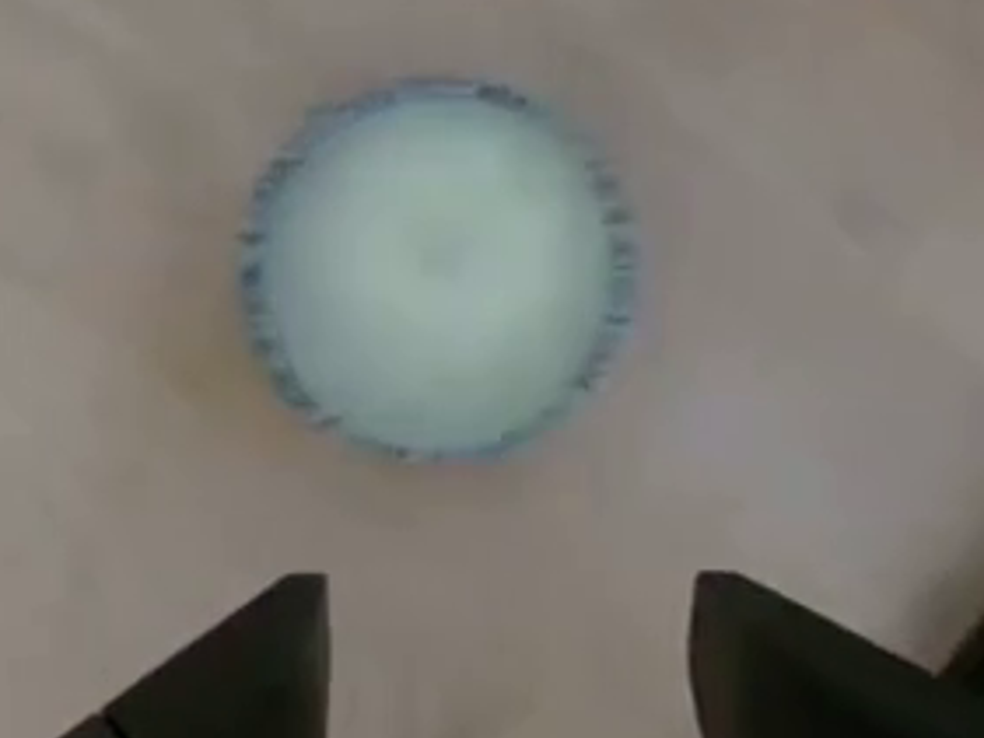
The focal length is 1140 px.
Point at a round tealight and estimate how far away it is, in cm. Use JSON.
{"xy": [439, 253], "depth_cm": 17.2}
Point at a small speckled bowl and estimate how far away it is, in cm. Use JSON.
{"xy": [292, 386], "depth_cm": 17.6}
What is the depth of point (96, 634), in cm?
21.7
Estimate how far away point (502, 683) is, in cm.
22.6
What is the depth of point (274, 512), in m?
0.21
